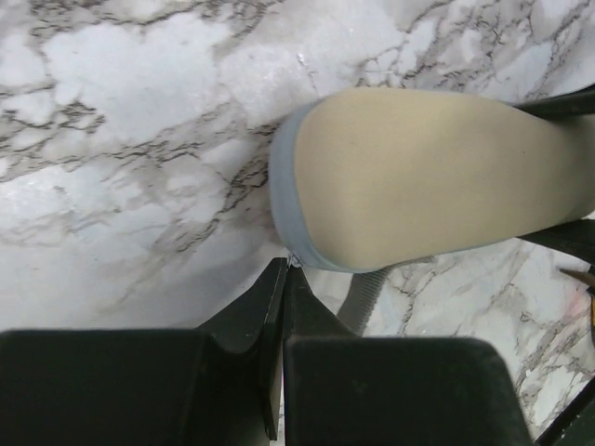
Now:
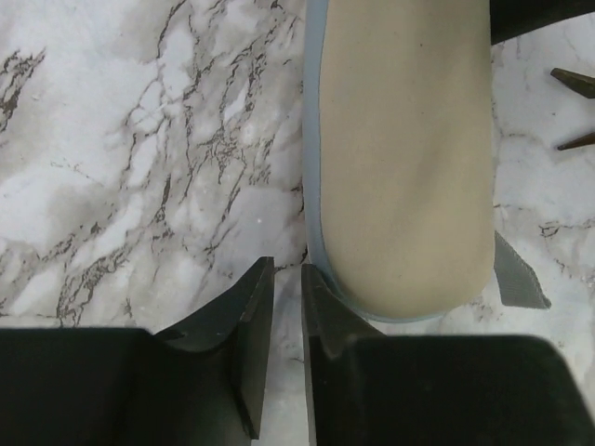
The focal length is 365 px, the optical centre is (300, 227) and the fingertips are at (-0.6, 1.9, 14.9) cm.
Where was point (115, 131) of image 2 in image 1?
[351, 66]
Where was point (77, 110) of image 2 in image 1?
[338, 28]
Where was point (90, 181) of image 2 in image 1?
[314, 92]
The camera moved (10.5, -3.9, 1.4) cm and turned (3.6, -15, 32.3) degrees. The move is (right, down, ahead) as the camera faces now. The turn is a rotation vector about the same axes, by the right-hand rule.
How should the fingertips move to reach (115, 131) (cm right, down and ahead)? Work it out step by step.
Same point in image 1: (351, 66)
Lens distortion: small
Without the rotation = (351, 66) rotated by (-3.6, 15, -32.3) degrees = (354, 58)
Disparity in x = 354 − 115 = 239 px
Pixels from centre = 354 − 300 = 54 px
Depth = (focal length × move right − pixels from centre × move ahead) / disparity = (365 × 10.5 − 54 × 1.4) / 239 = (3832.5 − 75.6) / 239 = 3756.9 / 239 = 15.7 cm
Right of the camera = (x − centre x) × depth / focal length = (115 − 300) × 15.7 / 365 = -8.0 cm
Down from the camera = (y − centre y) × depth / focal length = (131 − 227) × 15.7 / 365 = -4.1 cm
Offset = (right, down, depth) − fingertips = (-8.0, -4.1, 15.7) − (-0.6, 1.9, 14.9) = (-7.4, -6.0, 0.8) cm
Is that point where the fingertips would close? no
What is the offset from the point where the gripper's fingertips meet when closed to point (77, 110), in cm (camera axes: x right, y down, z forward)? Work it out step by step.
Same point in image 1: (338, 28)
Lens distortion: small
Without the rotation = (338, 28) rotated by (-3.6, 15, -32.3) degrees = (323, 36)
Disparity in x = 323 − 77 = 246 px
Pixels from centre = 323 − 300 = 23 px
Depth = (focal length × move right − pixels from centre × move ahead) / disparity = (365 × 10.5 − 23 × 1.4) / 246 = (3832.5 − 32.2) / 246 = 3800.3 / 246 = 15.4 cm
Right of the camera = (x − centre x) × depth / focal length = (77 − 300) × 15.4 / 365 = -9.4 cm
Down from the camera = (y − centre y) × depth / focal length = (110 − 227) × 15.4 / 365 = -4.9 cm
Offset = (right, down, depth) − fingertips = (-9.4, -4.9, 15.4) − (-0.6, 1.9, 14.9) = (-8.8, -6.8, 0.5) cm
Is that point where the fingertips would close? no
